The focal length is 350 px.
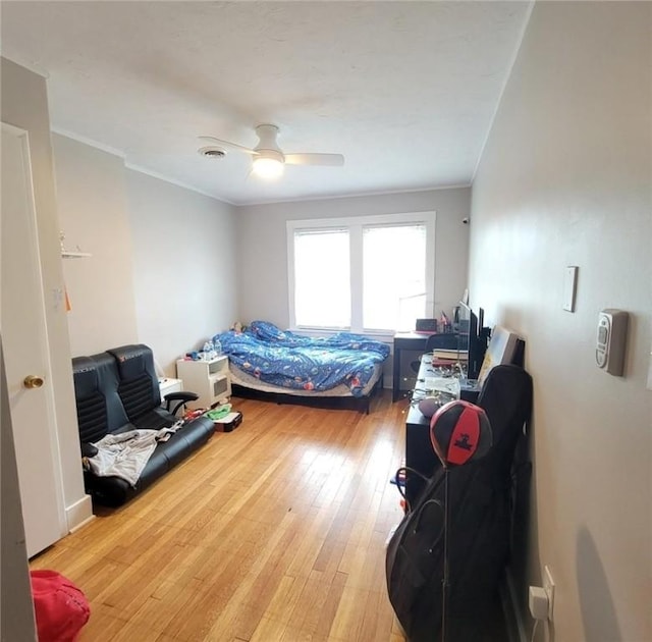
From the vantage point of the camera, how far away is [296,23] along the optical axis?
4.70ft

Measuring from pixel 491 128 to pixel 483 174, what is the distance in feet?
1.66

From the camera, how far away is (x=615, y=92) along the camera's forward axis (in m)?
0.69

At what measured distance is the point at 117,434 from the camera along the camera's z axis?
104 inches

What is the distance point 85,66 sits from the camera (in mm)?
1748

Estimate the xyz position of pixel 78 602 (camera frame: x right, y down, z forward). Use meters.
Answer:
(-0.97, 1.11, 1.38)

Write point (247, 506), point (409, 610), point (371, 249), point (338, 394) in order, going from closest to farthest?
point (409, 610) → point (247, 506) → point (338, 394) → point (371, 249)

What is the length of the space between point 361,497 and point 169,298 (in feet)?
9.17

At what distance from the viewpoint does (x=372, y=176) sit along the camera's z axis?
377 cm

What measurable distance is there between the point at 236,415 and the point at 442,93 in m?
3.09

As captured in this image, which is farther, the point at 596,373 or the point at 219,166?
the point at 219,166

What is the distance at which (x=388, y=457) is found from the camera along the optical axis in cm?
285

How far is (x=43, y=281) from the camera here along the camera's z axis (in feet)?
6.12

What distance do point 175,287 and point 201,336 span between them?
28.6 inches

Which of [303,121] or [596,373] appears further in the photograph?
[303,121]

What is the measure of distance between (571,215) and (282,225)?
4.34m

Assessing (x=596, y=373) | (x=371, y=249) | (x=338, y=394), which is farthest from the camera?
(x=371, y=249)

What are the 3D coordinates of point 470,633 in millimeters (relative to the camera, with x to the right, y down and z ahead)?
(511, 1106, 1246)

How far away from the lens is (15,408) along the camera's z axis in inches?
68.7

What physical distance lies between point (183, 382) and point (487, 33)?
3.74 meters

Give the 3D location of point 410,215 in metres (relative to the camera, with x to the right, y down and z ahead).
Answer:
(1.05, -1.32, 4.41)

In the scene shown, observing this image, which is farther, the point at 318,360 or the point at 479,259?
the point at 318,360

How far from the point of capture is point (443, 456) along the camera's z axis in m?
0.94
